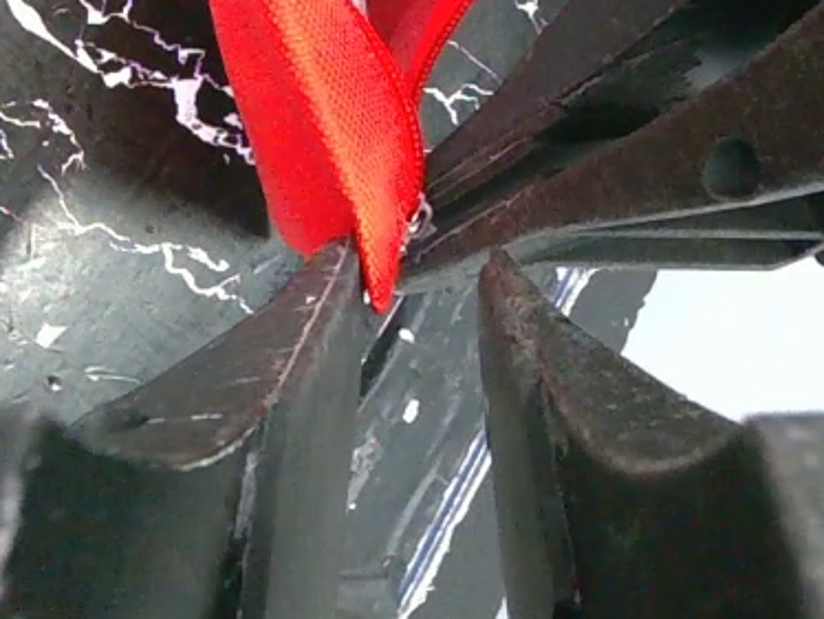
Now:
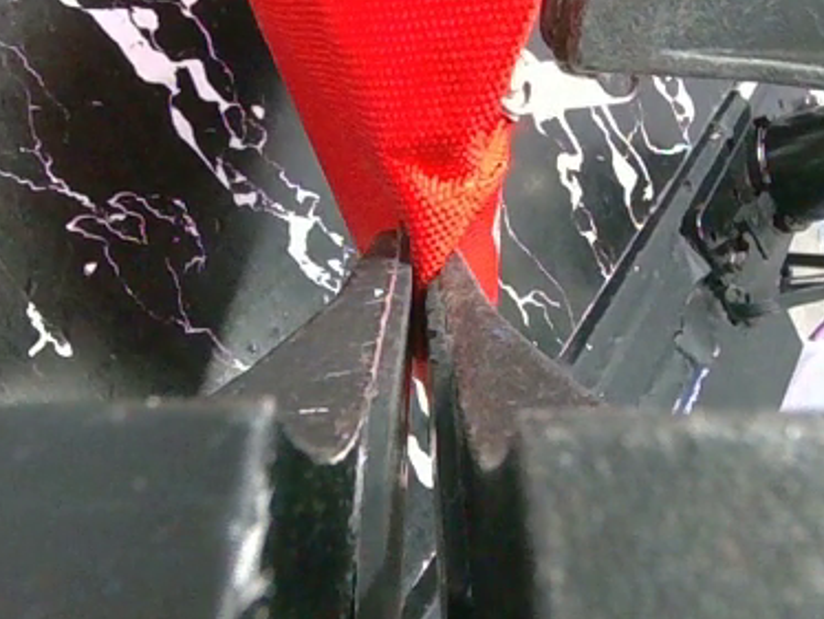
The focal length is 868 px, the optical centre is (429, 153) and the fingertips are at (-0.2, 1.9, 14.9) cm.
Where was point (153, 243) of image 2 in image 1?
[20, 154]
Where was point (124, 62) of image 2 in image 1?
out of view
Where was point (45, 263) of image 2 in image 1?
out of view
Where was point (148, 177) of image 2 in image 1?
out of view
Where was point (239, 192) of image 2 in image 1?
[108, 72]
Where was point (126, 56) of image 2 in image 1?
out of view
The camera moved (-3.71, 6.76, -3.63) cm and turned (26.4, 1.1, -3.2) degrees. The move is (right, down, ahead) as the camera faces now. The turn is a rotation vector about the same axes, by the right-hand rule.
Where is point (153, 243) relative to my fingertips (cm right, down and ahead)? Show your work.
In image 1: (20, 154)
Lens distortion: small
Corrected for the turn = (20, 154) rotated by (-26.4, -1.1, 3.2) degrees = (-59, 559)
Parallax in y = 559 - 243 = 316 px
Pixels from centre = 559 - 153 = 406 px
Depth = (focal length * move down - pixels from centre * move ahead) / parallax = (868 * 6.76 - 406 * (-3.63)) / 316 = (5867.68 - (-1473.78)) / 316 = 7341.46 / 316 = 23.2 cm
Right of the camera = (x - centre x) * depth / focal length = (153 - 429) * 23.2 / 868 = -7.4 cm
Down from the camera = (y - centre y) * depth / focal length = (243 - 153) * 23.2 / 868 = 2.4 cm
Offset = (right, down, depth) - fingertips = (-7.4, 2.4, 23.2) - (-0.2, 1.9, 14.9) = (-7.2, 0.5, 8.3) cm
Is that point where the fingertips would close? no
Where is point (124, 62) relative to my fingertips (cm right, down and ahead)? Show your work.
In image 1: out of view, so can't triangulate
Depth by eye ≈ 23.9 cm
Right of the camera = (x - centre x) * depth / focal length = (124 - 429) * 23.9 / 868 = -8.4 cm
Down from the camera = (y - centre y) * depth / focal length = (62 - 153) * 23.9 / 868 = -2.5 cm
Offset = (right, down, depth) - fingertips = (-8.4, -2.5, 23.9) - (-0.2, 1.9, 14.9) = (-8.2, -4.4, 9.0) cm
Is that point where the fingertips would close? no
